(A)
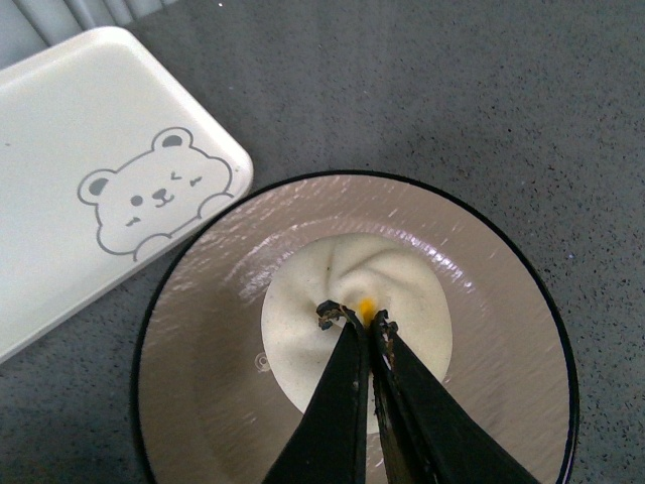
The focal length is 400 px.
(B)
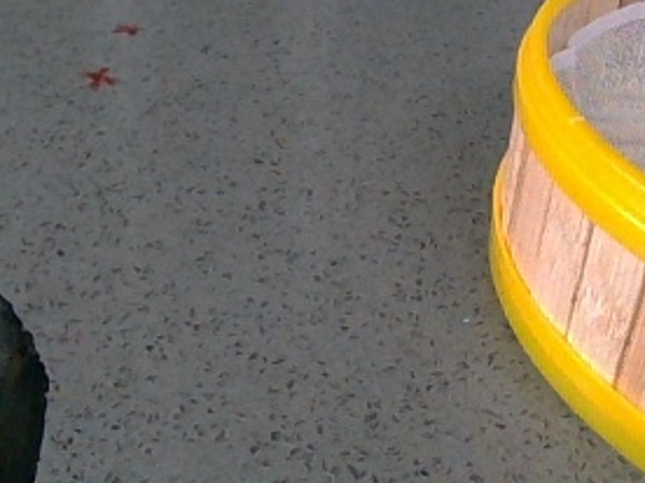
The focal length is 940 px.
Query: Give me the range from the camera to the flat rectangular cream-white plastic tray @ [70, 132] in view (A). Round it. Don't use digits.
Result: thirty-six centimetres
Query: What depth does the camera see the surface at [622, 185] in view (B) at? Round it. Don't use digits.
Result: twenty centimetres
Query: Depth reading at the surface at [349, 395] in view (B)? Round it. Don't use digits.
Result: twenty-three centimetres
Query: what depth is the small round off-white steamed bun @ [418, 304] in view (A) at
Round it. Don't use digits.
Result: eleven centimetres
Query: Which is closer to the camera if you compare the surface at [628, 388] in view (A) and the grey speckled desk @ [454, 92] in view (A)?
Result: the surface at [628, 388] in view (A)
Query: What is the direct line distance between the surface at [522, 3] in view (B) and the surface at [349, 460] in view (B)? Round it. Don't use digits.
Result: thirty centimetres
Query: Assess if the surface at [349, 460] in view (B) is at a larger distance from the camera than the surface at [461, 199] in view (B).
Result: no
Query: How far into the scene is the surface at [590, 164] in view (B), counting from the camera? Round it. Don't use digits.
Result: twenty-one centimetres
